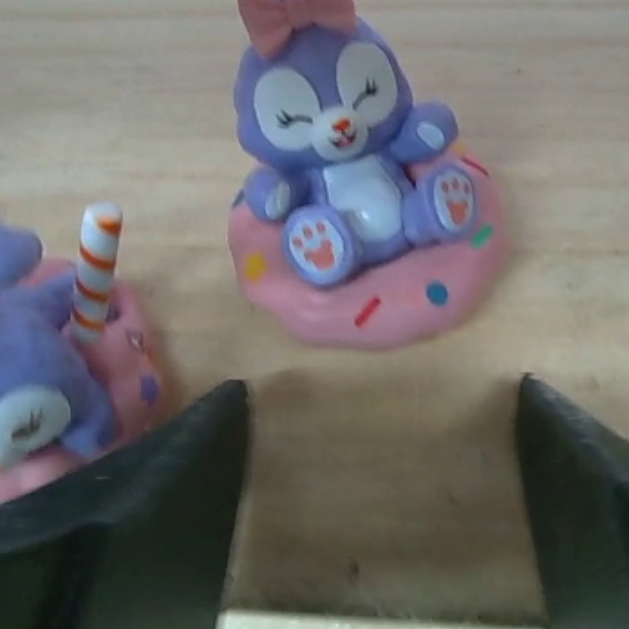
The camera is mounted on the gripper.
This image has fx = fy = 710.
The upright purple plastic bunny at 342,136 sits 53 millimetres from the gripper's fingertips.
